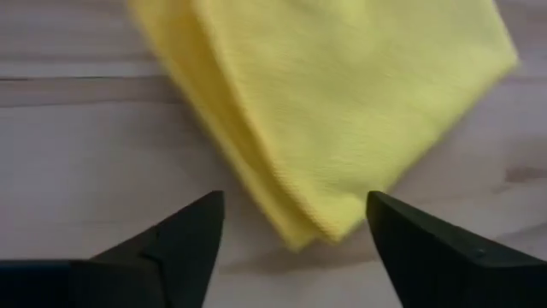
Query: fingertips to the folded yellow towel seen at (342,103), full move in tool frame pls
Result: Right by 2.6 centimeters; up by 3.1 centimeters; forward by 5.6 centimeters.
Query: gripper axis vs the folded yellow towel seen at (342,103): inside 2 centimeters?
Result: No.
